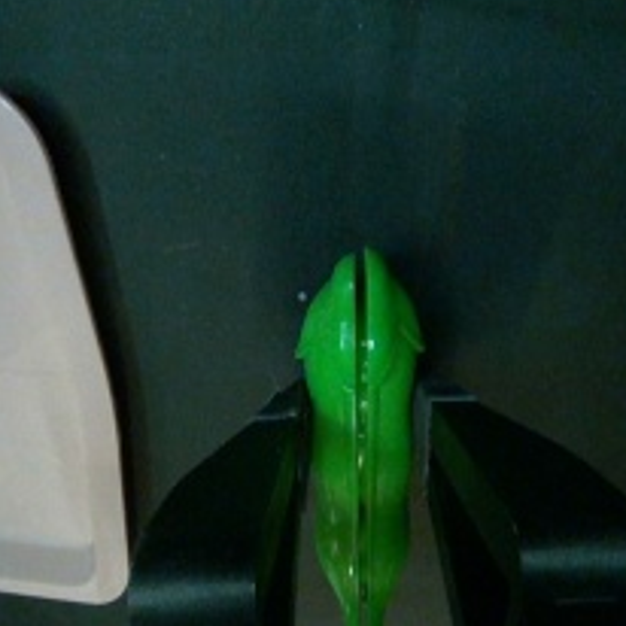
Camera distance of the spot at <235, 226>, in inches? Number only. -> 5.6
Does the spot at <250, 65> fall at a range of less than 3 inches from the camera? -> nope
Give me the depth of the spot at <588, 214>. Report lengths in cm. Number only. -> 12.1
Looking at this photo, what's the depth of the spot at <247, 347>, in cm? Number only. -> 15.4
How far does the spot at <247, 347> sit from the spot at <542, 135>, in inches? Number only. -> 3.8
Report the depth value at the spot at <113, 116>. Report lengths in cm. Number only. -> 13.9
